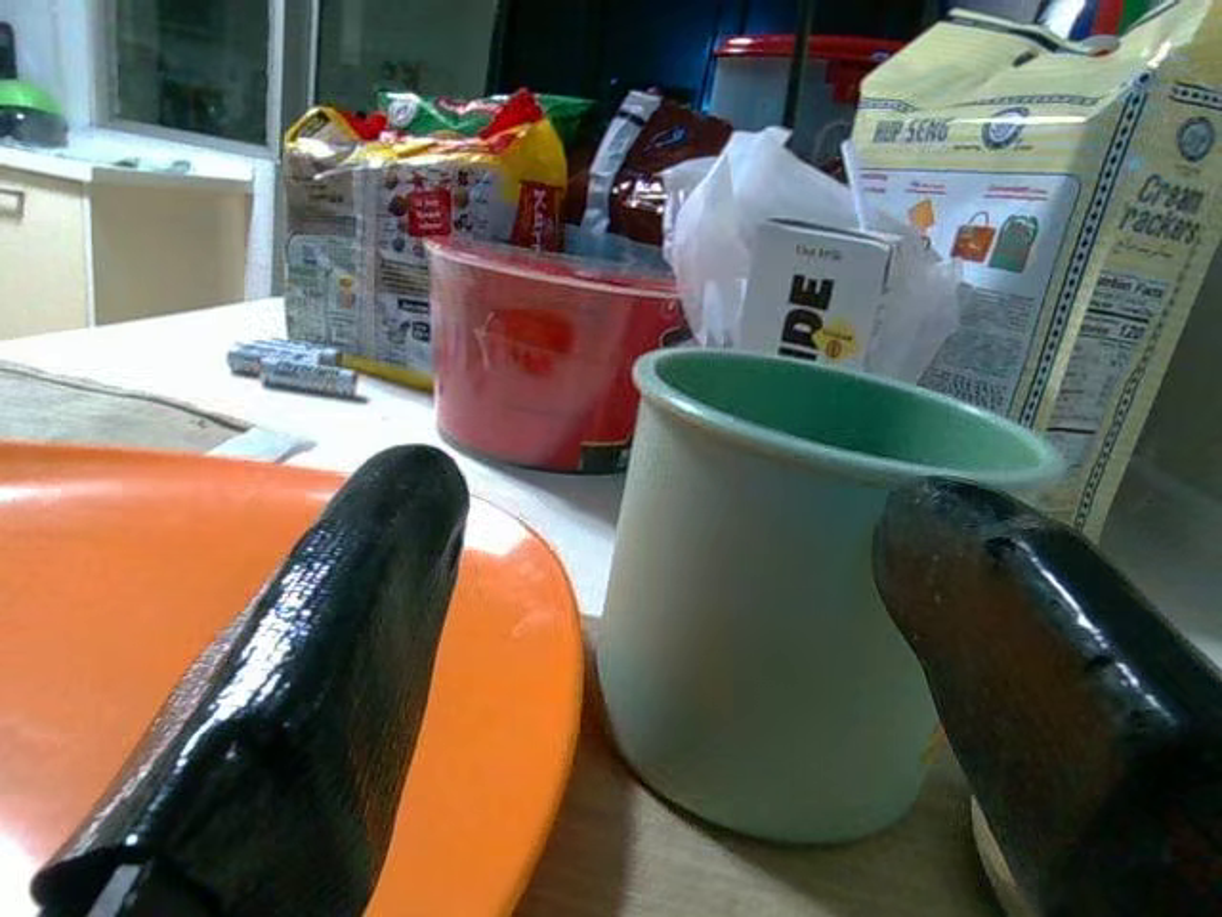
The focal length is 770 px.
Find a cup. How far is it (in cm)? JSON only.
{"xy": [793, 575], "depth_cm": 12.9}
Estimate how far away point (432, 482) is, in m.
0.091
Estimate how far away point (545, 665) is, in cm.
16.6
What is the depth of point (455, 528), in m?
0.096
